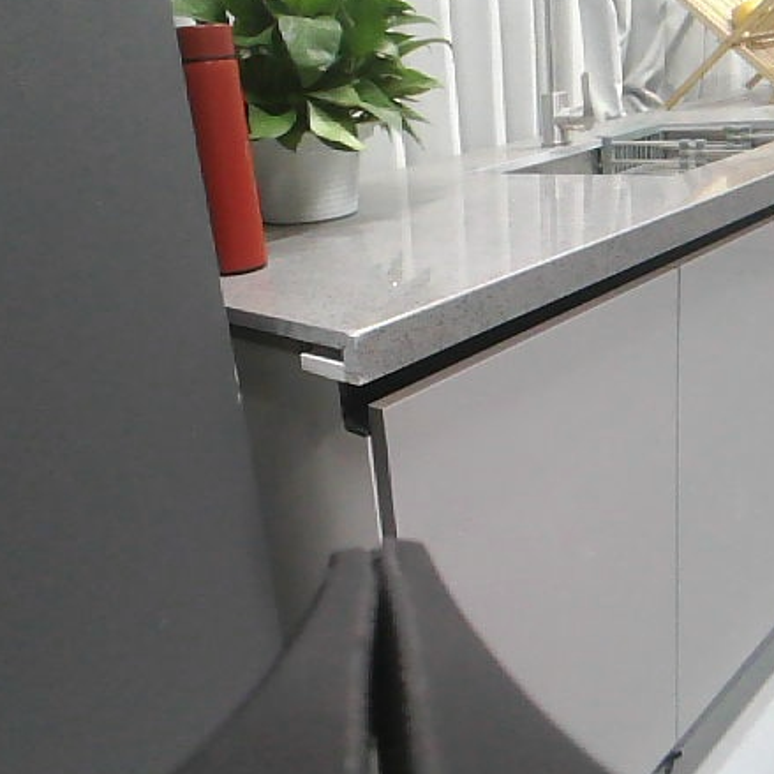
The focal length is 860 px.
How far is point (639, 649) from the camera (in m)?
1.101
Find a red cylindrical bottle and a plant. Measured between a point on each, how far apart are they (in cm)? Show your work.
Red cylindrical bottle: at (210, 64), depth ≈ 79.8 cm
Plant: at (325, 39), depth ≈ 97.1 cm
Gap in the image plane ≈ 12.9 cm
Depth gap = 97.1 − 79.8 = 17.3 cm
Total distance = √(gap in the image plane² + depth gap²) = √(12.9² + 17.3²) = 21.6 cm
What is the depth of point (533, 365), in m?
0.821
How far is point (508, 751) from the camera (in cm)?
6.8
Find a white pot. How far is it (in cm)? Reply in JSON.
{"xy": [309, 184], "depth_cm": 110.5}
